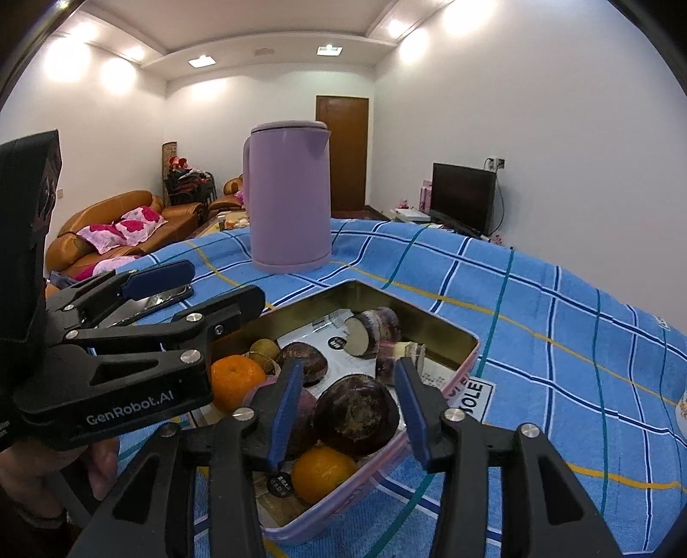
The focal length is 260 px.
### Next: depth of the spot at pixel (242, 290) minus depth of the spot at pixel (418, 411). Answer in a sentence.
The depth gap between the spot at pixel (418, 411) and the farther spot at pixel (242, 290) is 44 mm.

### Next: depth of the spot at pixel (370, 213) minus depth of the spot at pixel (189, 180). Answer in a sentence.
The depth gap between the spot at pixel (189, 180) and the farther spot at pixel (370, 213) is 959 mm.

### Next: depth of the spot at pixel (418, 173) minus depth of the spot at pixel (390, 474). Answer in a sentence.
The depth gap between the spot at pixel (390, 474) and the farther spot at pixel (418, 173) is 2405 mm.

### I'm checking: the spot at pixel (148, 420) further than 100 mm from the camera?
no

